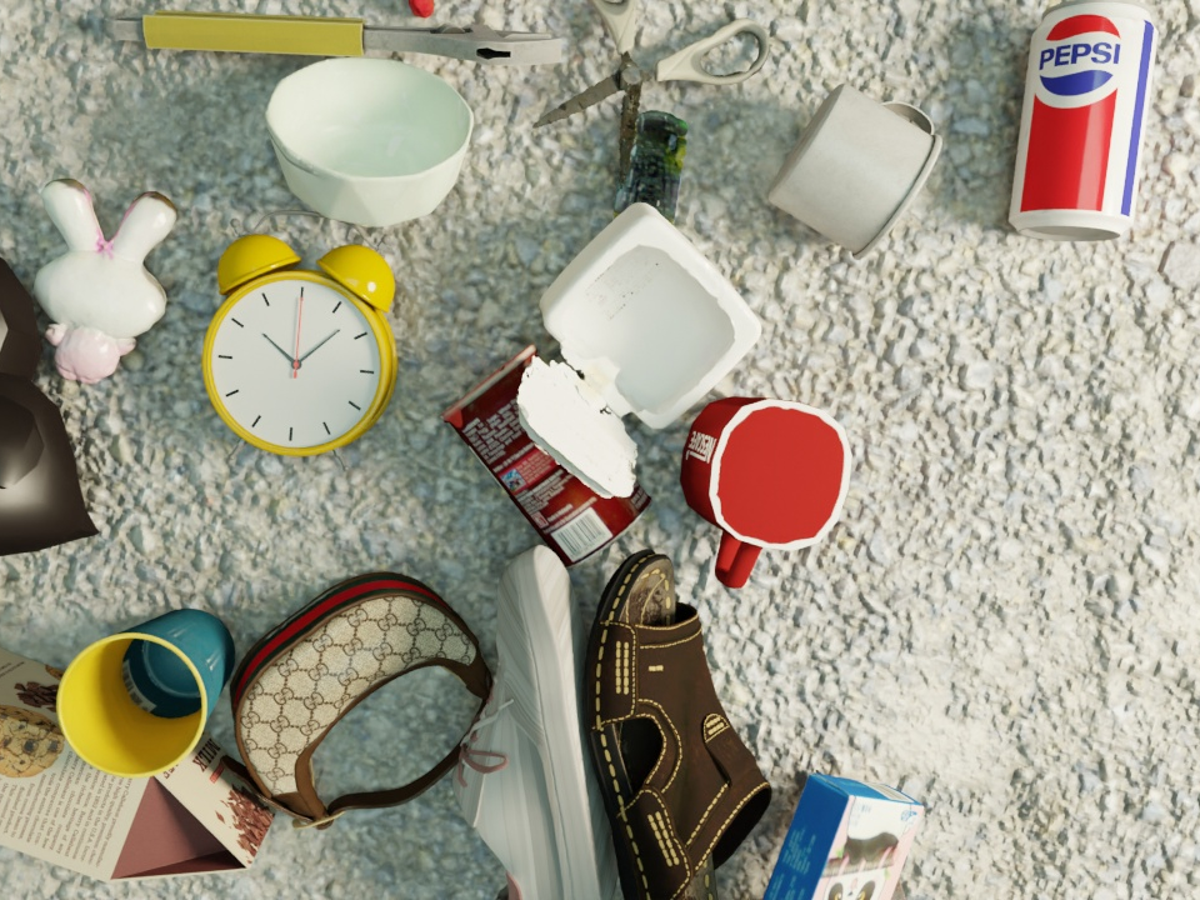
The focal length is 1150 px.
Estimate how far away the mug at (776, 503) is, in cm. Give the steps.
Endpoints: (739, 397), (739, 588)
Physical span ~ 11.5 cm
Span in the image = 588 - 397 = 191 px
Depth = focal length * physical span / span in the image = 1150 * 11.5 / 191 = 69.2 cm
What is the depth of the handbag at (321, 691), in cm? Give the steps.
Endpoints: (252, 782), (468, 626)
Physical span ~ 16.4 cm
Span in the image = sqrt((468 - 252)**2 + (782 - 626)**2) = 266 px
Depth = focal length * physical span / span in the image = 1150 * 16.4 / 266 = 70.9 cm
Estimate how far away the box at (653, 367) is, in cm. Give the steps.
Endpoints: (703, 255), (540, 448)
Physical span ~ 14.4 cm
Span in the image = sqrt((703 - 540)**2 + (448 - 255)**2) = 253 px
Depth = focal length * physical span / span in the image = 1150 * 14.4 / 253 = 65.5 cm
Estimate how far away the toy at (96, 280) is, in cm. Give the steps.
Endpoints: (83, 184), (83, 383)
Physical span ~ 11.9 cm
Span in the image = 383 - 184 = 199 px
Depth = focal length * physical span / span in the image = 1150 * 11.9 / 199 = 68.8 cm
